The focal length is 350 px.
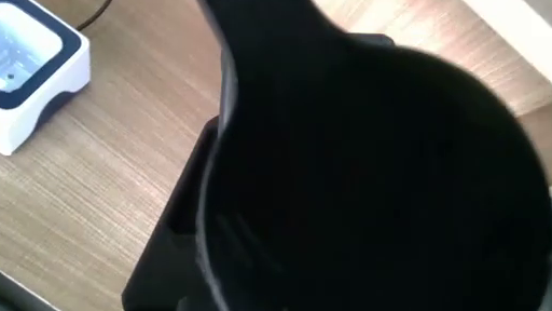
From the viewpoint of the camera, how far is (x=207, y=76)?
39.7cm

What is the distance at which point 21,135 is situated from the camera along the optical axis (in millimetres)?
278

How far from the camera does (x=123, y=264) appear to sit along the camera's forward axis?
0.985ft

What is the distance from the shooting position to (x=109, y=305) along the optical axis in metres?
0.284

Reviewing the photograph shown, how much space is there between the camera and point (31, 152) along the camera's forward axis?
28.9cm

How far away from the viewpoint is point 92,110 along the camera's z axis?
32.7 centimetres

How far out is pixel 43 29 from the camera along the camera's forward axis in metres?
0.281

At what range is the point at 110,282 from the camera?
290mm

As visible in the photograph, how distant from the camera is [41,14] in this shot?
0.284 m
